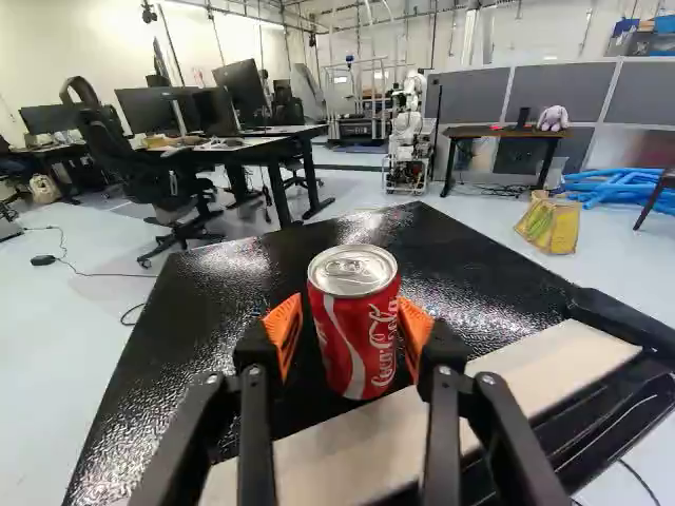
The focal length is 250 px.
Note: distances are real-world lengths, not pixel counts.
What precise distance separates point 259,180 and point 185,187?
2.078 metres

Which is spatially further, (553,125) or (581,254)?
(553,125)

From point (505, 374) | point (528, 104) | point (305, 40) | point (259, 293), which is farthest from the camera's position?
point (305, 40)

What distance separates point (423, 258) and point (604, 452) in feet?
0.797

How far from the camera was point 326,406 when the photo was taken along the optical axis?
0.199 m

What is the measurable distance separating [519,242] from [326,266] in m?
2.223

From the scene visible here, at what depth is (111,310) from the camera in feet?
4.866

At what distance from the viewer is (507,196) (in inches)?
109.61

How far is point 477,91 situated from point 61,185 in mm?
5889

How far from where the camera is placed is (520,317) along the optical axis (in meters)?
0.250

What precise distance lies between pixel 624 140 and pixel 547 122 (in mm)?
994

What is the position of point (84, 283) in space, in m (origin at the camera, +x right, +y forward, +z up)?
(-1.873, 1.759, -0.146)

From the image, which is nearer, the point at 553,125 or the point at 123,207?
the point at 553,125

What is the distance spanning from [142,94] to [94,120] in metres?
0.884

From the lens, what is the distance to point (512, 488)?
0.084 metres

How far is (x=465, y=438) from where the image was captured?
0.162 meters

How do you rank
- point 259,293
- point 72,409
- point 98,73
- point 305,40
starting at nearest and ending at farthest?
1. point 259,293
2. point 72,409
3. point 98,73
4. point 305,40

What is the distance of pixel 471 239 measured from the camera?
1.254 ft

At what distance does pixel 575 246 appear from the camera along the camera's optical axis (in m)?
1.735

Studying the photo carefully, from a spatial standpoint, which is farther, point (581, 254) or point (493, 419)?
point (581, 254)

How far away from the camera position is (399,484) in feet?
0.482

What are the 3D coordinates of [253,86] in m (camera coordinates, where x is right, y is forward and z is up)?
(-0.727, 1.951, 1.376)

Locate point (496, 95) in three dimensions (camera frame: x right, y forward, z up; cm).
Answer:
(160.5, 266.3, 179.8)
